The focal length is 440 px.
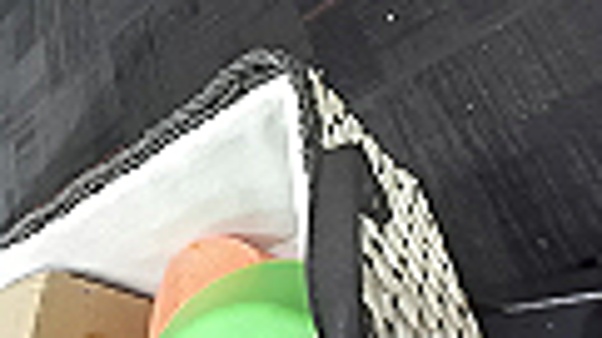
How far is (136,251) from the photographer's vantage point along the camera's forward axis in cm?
34.5

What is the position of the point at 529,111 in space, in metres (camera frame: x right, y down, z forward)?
(0.358, -0.090, 0.712)

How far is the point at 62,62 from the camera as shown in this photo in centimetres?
147.8

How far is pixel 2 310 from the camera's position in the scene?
0.328m

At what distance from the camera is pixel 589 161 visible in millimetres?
662

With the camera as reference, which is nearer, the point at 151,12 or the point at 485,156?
the point at 485,156

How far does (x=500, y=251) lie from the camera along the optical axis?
705mm

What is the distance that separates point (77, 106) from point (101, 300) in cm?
124.1

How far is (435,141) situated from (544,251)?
238 millimetres

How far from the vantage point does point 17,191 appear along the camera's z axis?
153.1 cm

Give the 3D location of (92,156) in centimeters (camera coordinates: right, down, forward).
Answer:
(-65.4, -3.9, 131.0)

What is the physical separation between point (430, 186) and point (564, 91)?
24.4cm

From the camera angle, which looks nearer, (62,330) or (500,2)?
(62,330)

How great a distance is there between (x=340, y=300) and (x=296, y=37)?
892 mm

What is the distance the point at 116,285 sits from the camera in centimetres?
37.8

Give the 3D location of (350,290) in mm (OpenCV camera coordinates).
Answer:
(16, 39, 142)

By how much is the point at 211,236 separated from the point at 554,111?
595 millimetres

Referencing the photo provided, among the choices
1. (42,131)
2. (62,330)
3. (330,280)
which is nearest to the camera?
(330,280)

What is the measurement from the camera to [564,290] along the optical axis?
0.459m

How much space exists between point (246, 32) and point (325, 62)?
25.2cm

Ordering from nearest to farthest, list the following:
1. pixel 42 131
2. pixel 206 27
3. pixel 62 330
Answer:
pixel 62 330
pixel 206 27
pixel 42 131

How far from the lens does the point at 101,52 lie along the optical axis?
4.450ft

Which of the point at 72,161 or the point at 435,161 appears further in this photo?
the point at 72,161
